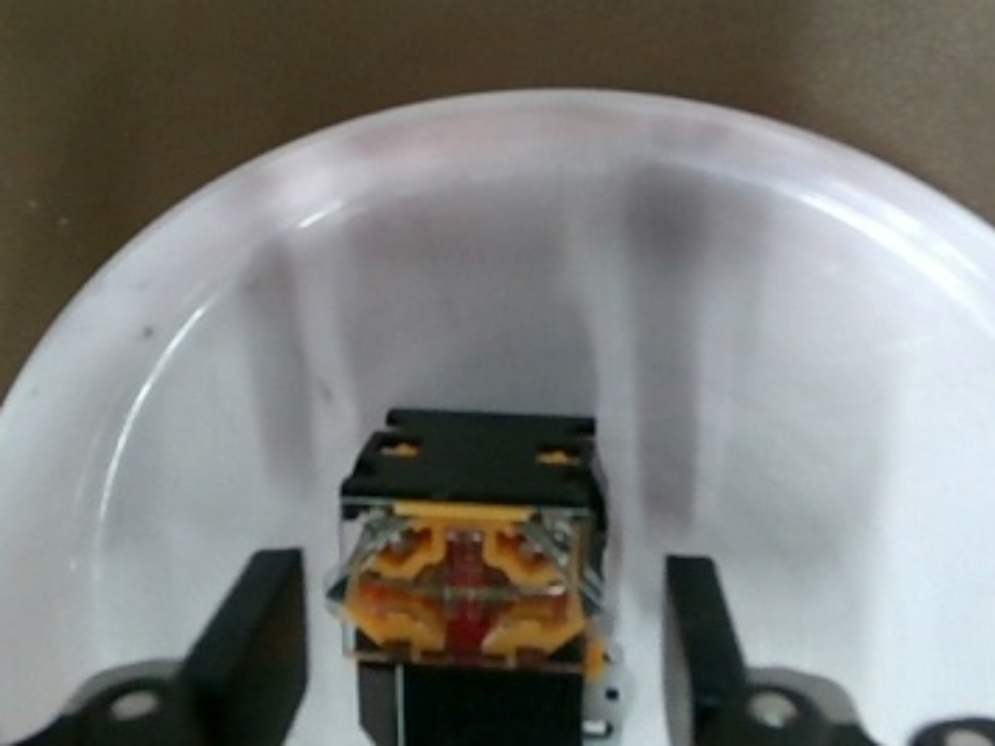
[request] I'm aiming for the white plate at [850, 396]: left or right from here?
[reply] right
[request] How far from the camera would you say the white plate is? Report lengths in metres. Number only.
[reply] 0.155
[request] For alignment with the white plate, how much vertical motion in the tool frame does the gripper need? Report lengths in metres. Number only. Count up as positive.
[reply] 0.035
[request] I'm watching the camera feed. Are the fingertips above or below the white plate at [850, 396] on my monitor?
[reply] below
